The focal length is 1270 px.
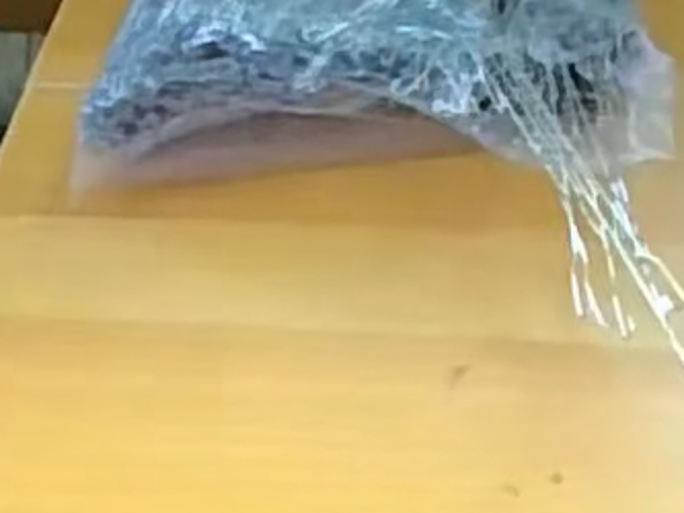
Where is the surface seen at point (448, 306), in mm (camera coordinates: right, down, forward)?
(37, 17, 441)

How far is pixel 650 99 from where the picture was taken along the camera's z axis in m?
0.444

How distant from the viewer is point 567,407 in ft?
1.340

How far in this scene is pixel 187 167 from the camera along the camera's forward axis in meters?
0.476

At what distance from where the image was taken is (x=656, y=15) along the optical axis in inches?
20.66

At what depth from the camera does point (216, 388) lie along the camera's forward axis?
0.425m

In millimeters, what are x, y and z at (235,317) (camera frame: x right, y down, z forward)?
(-37, 21, 444)

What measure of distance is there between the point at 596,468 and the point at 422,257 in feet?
0.333

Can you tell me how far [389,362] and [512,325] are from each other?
0.043 m

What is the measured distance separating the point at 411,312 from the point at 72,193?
0.429ft

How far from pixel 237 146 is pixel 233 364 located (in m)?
0.092

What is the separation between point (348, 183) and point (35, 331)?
0.403 ft

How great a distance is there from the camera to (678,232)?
1.483 feet

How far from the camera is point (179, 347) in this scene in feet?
1.429

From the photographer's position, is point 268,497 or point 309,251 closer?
point 268,497

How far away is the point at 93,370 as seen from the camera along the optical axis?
429 mm

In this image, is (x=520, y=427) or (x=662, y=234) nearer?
(x=520, y=427)

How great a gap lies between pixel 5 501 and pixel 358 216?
0.156m

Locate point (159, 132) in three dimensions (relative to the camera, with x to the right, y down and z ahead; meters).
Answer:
(-0.068, -0.046, 0.476)

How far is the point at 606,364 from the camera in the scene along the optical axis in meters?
0.417
